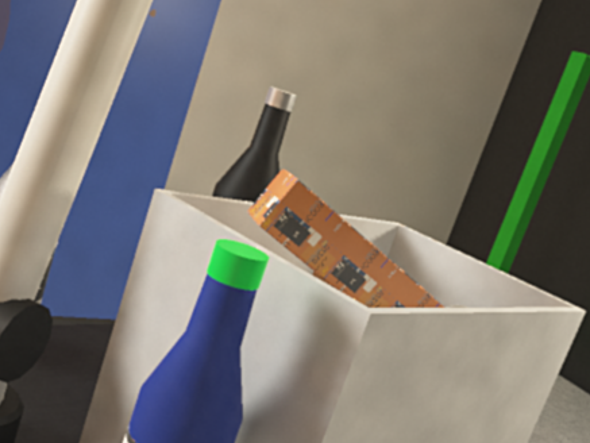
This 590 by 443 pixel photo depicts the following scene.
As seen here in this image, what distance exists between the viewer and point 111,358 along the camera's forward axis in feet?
1.856

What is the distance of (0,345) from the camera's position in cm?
52.4

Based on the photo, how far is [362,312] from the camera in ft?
1.392

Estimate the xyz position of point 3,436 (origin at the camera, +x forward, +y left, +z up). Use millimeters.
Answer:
(555, 207, -153)

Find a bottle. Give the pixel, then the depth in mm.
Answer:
[181, 432], 412 mm

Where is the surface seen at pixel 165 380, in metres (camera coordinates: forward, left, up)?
(0.420, 0.069, -0.085)

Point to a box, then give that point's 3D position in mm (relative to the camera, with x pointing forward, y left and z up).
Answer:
[334,247], at (543, -27, -18)

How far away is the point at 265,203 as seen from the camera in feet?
1.793

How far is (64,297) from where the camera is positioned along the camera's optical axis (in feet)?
4.091

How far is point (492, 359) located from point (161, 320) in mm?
231

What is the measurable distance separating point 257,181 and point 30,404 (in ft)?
1.028

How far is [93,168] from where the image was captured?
3.942 feet

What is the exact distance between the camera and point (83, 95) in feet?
1.757

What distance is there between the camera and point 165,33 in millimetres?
1196
